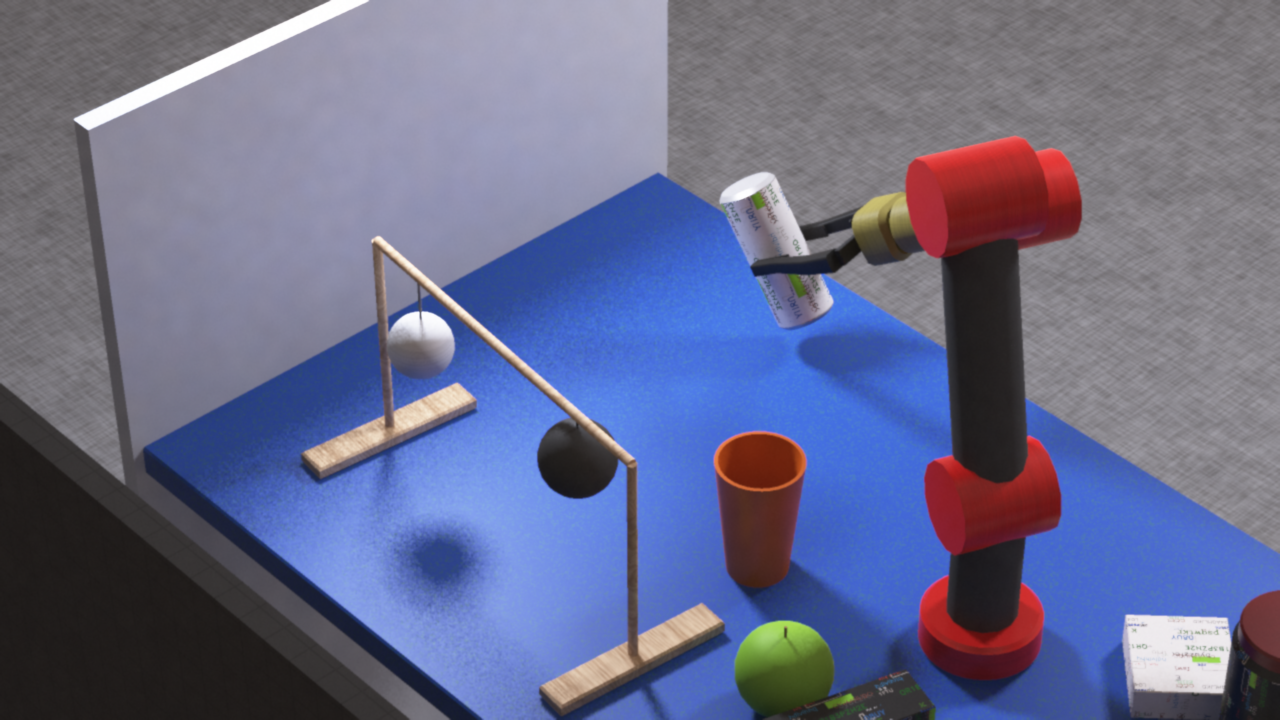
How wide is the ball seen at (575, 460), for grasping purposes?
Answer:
0.06m
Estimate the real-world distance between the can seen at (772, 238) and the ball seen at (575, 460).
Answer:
0.42m
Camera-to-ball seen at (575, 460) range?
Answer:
2.33m
